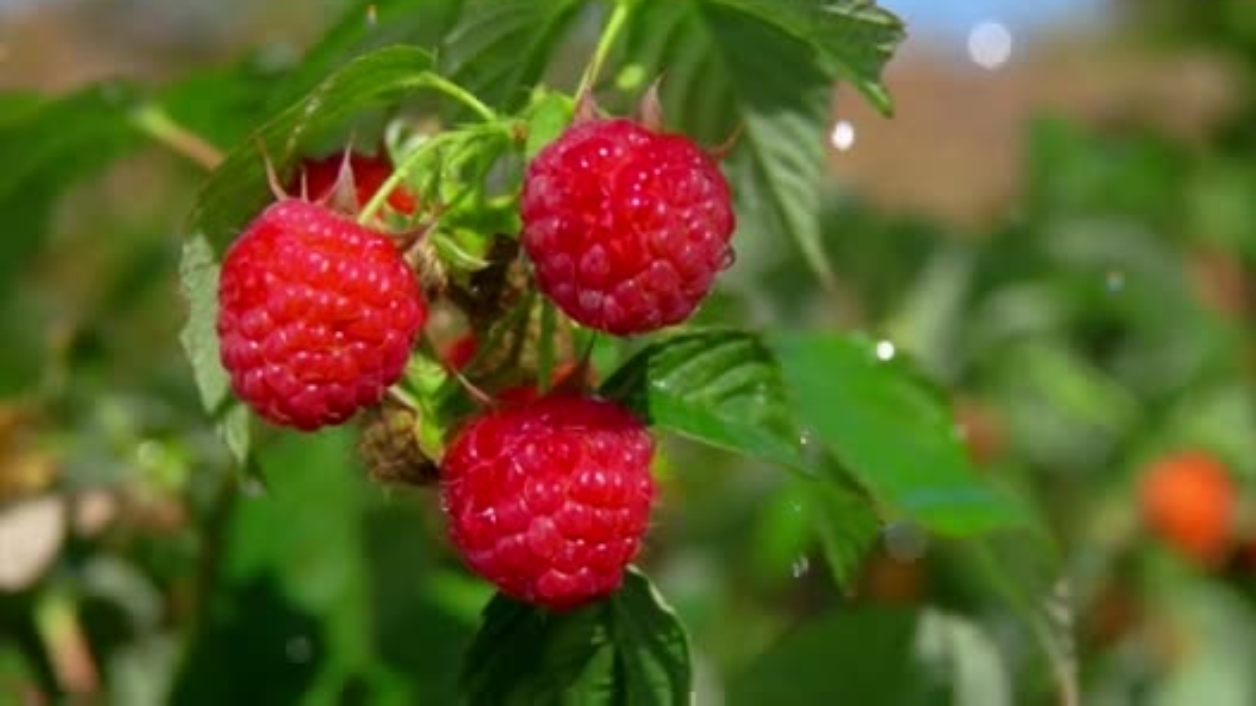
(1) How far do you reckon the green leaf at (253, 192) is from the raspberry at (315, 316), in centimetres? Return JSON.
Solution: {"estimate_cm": 2.7}
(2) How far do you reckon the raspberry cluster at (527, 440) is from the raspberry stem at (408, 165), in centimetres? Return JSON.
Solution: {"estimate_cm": 2.8}
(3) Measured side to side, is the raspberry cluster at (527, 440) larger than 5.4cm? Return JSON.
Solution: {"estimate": false}
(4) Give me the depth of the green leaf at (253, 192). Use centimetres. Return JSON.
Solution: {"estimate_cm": 33.7}
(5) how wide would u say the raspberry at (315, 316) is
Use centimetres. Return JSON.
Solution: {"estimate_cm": 2.0}
